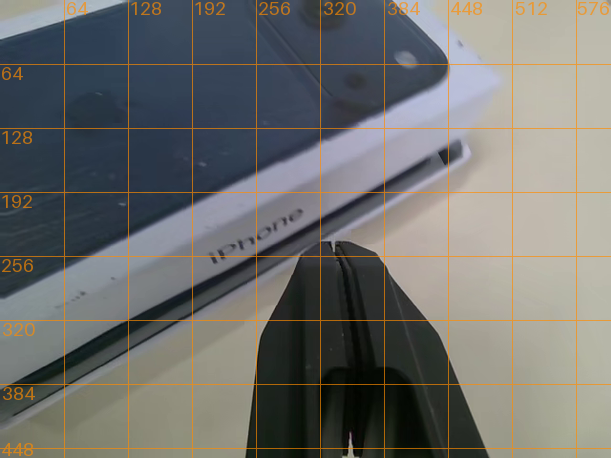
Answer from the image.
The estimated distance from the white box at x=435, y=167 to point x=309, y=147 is seventy-one millimetres.
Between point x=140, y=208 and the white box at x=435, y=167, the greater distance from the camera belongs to the white box at x=435, y=167.
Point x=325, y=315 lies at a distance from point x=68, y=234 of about seventy-one millimetres.
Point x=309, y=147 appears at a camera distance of one hundred nine millimetres.
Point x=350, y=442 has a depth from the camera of sixty-seven millimetres.
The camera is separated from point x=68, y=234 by ninety-five millimetres.
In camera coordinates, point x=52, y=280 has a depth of ninety-one millimetres.
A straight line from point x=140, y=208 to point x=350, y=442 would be seventy-five millimetres long.
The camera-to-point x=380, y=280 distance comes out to seventy-four millimetres.
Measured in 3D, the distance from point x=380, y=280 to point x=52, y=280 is seventy-nine millimetres.
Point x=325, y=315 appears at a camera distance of sixty-six millimetres.
